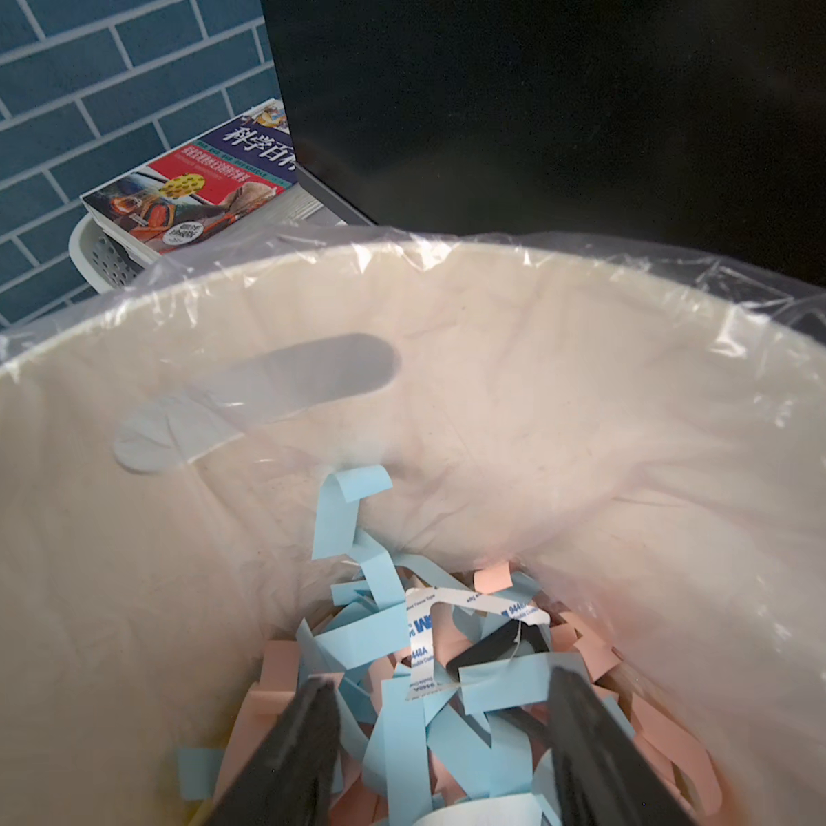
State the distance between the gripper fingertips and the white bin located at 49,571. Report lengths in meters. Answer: Around 0.115 m.
